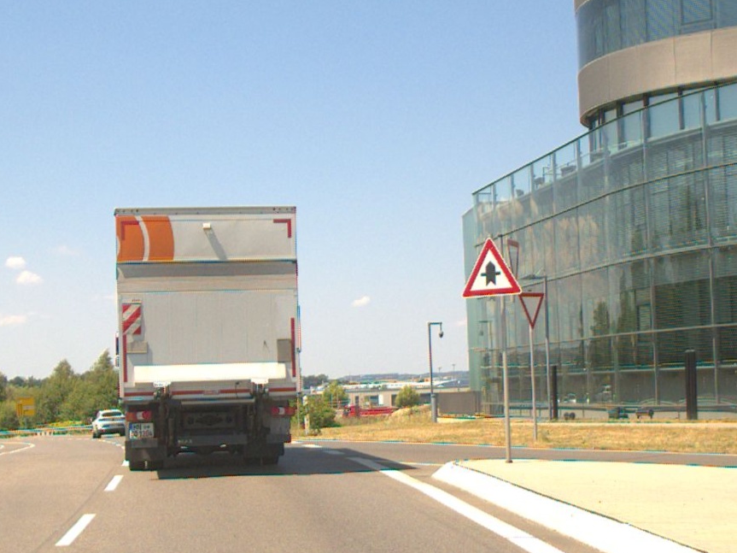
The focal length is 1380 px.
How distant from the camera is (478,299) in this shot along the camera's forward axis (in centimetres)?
1846

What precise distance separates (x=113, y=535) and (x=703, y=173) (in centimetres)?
3060

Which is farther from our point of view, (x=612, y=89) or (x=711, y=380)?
(x=612, y=89)

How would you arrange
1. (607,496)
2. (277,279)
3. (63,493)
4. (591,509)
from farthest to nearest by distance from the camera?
(277,279) → (63,493) → (607,496) → (591,509)

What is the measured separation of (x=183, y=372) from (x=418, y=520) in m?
6.37

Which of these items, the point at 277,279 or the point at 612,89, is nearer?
the point at 277,279

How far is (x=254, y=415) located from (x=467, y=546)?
26.9 feet

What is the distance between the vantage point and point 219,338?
18748 millimetres

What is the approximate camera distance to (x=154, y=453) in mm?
20780

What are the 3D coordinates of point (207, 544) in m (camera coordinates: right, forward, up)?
(-1.39, 11.75, -2.19)

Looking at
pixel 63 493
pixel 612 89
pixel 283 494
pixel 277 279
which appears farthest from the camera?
pixel 612 89

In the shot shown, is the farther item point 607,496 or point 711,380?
point 711,380

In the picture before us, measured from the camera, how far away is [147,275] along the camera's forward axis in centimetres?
1867

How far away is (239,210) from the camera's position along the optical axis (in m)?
19.0

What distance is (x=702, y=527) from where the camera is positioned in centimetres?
1067

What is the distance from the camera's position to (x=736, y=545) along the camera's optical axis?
963 cm

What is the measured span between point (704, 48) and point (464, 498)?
35.5m

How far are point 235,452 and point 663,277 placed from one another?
79.3ft

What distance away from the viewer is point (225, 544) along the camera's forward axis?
11.7 m

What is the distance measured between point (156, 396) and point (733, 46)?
33806 millimetres

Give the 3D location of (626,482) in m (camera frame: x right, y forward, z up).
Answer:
(2.84, 15.20, -2.16)

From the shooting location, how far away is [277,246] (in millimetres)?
19007

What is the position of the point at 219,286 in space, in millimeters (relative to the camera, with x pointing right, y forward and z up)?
(-2032, 18823, -132)
